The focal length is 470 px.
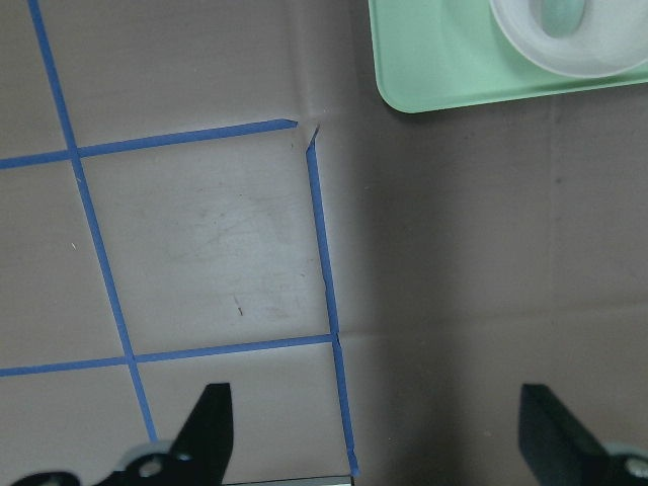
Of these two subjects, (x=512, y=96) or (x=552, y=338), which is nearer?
(x=512, y=96)

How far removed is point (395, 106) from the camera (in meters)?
0.45

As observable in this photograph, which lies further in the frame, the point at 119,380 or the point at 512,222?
the point at 119,380

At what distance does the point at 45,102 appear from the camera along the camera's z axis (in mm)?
465

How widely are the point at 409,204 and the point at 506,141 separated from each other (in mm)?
114

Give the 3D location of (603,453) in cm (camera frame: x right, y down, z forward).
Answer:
(6.6, 5.1, 11.2)

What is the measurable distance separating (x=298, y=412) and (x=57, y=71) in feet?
1.47

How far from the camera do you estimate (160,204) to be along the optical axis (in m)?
0.49

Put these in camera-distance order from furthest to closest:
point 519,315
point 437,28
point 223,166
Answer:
point 519,315 > point 223,166 > point 437,28

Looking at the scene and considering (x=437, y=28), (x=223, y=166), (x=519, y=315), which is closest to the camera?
(x=437, y=28)

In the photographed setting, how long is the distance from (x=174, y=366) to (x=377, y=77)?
38.7 centimetres

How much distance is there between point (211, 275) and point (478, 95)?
33.2 centimetres

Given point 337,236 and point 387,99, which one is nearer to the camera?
point 387,99

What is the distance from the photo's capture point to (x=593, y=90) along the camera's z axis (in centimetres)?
45.5

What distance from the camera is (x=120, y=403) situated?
557 mm

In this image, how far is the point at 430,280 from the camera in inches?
20.05

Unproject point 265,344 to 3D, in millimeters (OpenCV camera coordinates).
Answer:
(-71, 117, 533)

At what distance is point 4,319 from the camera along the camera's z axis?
529 millimetres

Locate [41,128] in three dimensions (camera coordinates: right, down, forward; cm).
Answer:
(-29.0, -11.5, 47.2)

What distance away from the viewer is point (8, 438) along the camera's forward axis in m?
0.57

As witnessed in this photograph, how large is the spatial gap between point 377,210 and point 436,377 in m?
0.21

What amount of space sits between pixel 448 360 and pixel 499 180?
0.21m

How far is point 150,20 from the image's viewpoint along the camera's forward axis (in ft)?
1.46
